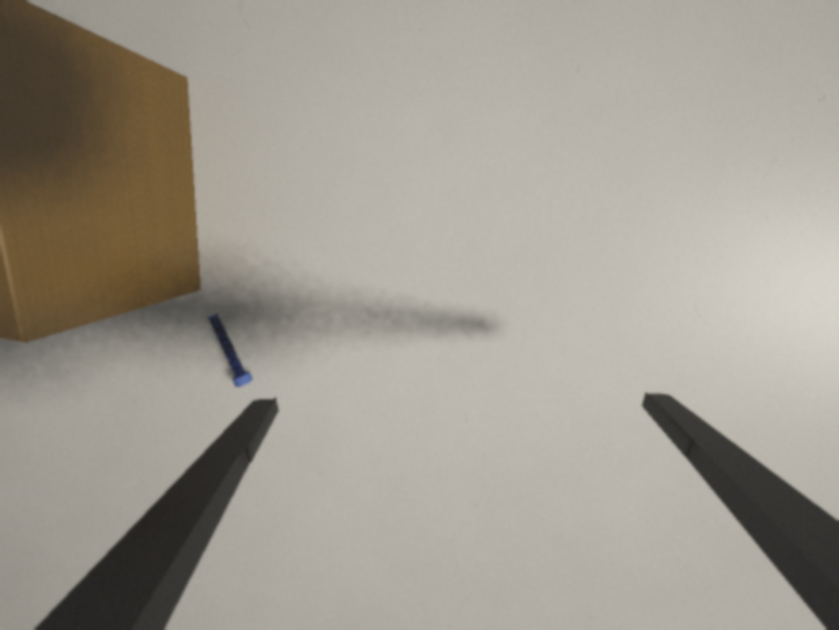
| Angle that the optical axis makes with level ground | 73 degrees |
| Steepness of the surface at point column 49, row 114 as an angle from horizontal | 90 degrees |
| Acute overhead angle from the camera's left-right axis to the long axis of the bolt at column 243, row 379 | 72 degrees |
